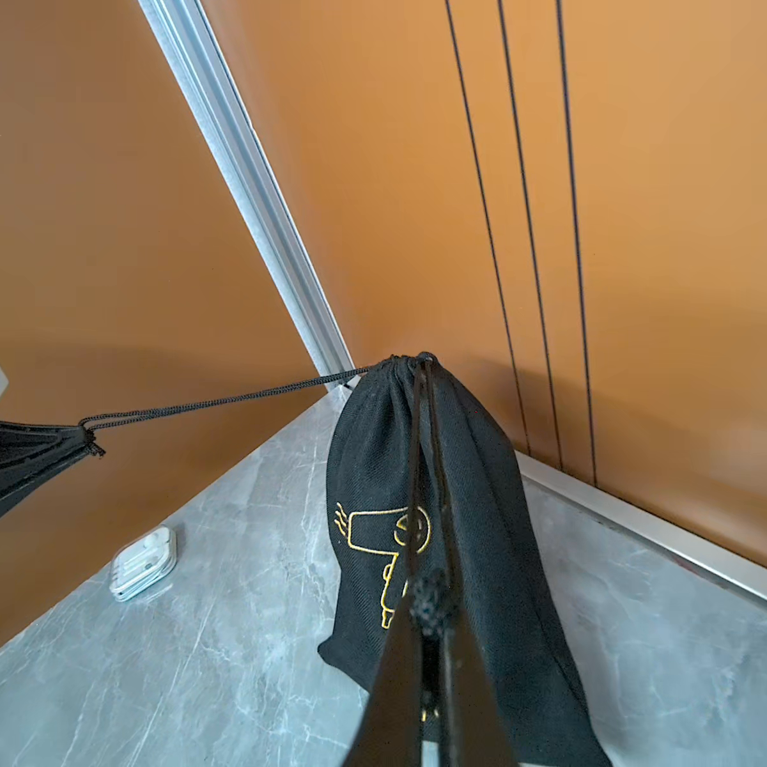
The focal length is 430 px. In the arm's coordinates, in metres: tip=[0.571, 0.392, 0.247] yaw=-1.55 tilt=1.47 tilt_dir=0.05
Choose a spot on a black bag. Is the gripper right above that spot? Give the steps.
Black bag: pixel (553, 720)
Going straight down, the gripper lands at: (433, 619)
Gap right in the picture: about 0.017 m
Gap up in the picture: about 0.048 m, ignoring height (the point only appears below the landing spot because of the viewpoint)
Picture right, in the arm's axes = (cos(yaw), sin(yaw)) = (cos(-1.55), sin(-1.55)) = (0.021, -1.000)
Picture up, in the arm's axes = (-sin(yaw), cos(yaw)) = (1.000, 0.021)
Move = gap right * picture right + gap up * picture up = 0.017 * (0.021, -1.000) + 0.048 * (1.000, 0.021) = (0.048, -0.016) m
Goal = tip + move = (0.571, 0.392) + (0.048, -0.016) = (0.619, 0.376) m
Length of the move = sqrt(0.048^2 + (-0.016)^2) = 0.051 m
Lined up (within 0.02 m)? 0.051 >= 0.02, so no
